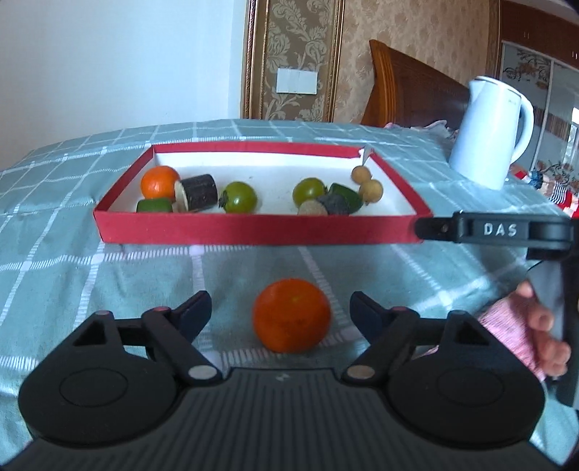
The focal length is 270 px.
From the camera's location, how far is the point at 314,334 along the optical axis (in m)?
0.13

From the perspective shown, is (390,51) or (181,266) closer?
(181,266)

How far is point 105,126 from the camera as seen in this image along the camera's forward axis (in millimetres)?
655

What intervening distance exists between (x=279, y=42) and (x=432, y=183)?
67.6 cm

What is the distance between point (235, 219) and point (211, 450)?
173 mm

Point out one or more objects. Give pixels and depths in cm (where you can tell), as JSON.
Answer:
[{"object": "red tray", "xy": [253, 228], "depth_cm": 20.8}, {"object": "pink sleeve", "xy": [524, 326]}, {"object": "loose orange", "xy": [291, 315], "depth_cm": 12.8}]

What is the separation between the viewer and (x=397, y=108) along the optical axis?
106.7 centimetres

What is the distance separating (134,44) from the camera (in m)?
0.57

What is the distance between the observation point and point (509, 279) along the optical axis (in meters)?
0.21

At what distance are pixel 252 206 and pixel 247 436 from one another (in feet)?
0.70

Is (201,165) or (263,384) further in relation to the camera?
(201,165)

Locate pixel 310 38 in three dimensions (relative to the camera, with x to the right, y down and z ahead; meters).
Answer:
(0.099, -0.668, 0.774)

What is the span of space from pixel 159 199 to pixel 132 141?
337 mm

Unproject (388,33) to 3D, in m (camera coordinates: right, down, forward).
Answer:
(0.512, -0.949, 0.980)

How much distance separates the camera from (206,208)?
0.25 metres

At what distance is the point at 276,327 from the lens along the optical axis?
126 millimetres

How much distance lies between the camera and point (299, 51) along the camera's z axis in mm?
781

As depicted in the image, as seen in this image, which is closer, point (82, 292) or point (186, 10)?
point (82, 292)
